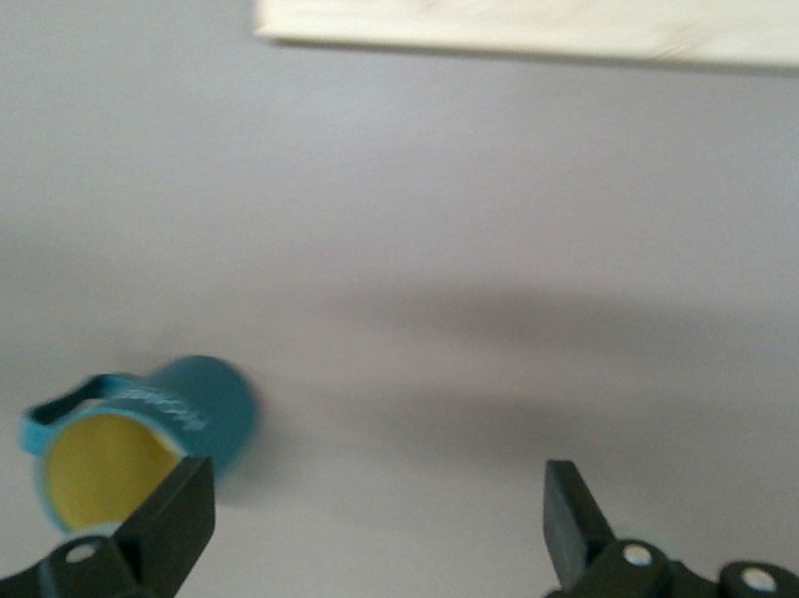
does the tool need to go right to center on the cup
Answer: No
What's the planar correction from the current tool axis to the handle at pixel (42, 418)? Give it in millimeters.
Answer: Left by 201 millimetres; down by 42 millimetres
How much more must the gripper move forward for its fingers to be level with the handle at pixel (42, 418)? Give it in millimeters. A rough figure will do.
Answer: 147 millimetres
